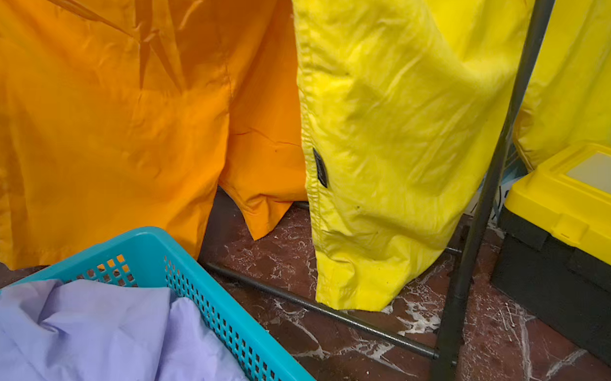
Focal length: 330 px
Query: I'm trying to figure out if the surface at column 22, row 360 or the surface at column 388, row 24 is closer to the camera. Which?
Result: the surface at column 388, row 24
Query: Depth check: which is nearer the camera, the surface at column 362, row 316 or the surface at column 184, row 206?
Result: the surface at column 362, row 316
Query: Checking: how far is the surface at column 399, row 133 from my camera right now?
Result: 0.285 meters
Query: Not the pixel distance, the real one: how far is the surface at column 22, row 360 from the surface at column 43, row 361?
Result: 0.016 meters
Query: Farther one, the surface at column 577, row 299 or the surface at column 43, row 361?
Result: the surface at column 577, row 299
